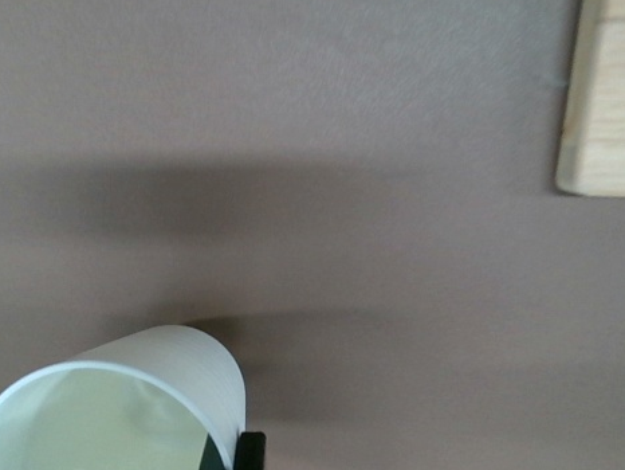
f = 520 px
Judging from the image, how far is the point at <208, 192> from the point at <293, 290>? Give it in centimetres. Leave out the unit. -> 5.0
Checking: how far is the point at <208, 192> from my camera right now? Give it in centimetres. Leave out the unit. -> 19.5
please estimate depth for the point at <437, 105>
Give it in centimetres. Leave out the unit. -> 19.0
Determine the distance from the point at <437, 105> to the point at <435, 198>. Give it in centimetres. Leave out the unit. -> 3.3
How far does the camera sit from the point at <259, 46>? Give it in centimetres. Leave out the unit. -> 18.6
